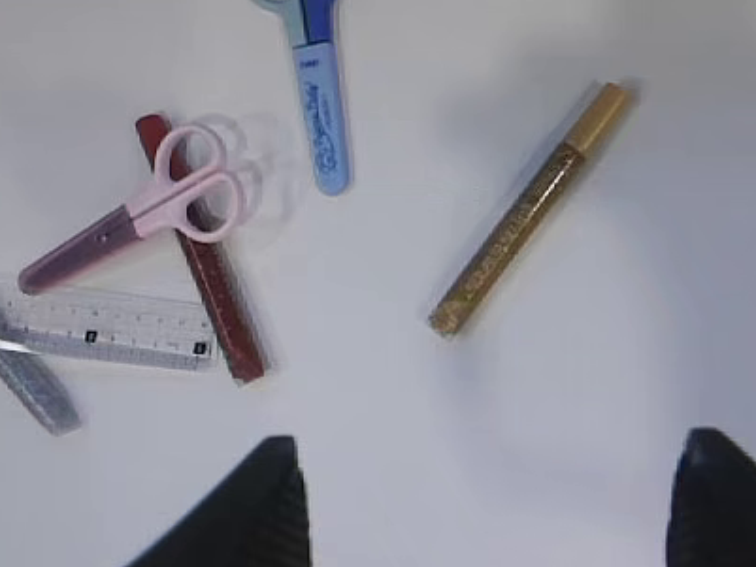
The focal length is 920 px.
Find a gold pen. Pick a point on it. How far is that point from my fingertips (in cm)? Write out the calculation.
Where the fingertips would meet: pixel (483, 460), depth ≈ 12.1 cm
Gold pen: pixel (570, 159), depth ≈ 39.2 cm
Ahead = object depth - fingertip depth = 39.2 - 12.1 = 27.1 cm
Right of the fingertips ≈ 3.4 cm
Down from the fingertips ≈ -7.1 cm
Total distance = sqrt(ahead^2 + right^2 + down^2) = sqrt(27.1^2 + 3.4^2 + (-7.1)^2) = 28.2 cm
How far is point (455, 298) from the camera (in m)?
0.395
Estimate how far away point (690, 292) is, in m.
0.390
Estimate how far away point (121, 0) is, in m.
0.443
